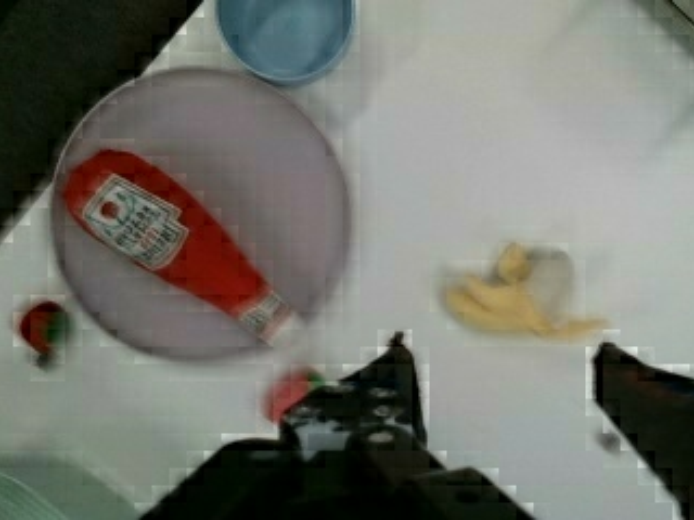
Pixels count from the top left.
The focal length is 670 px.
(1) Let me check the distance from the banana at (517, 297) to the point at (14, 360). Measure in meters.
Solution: About 0.443m
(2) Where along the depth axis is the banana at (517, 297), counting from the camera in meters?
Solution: About 0.584m
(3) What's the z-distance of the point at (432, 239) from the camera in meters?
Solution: About 0.591m
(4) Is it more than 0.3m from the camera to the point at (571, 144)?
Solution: Yes
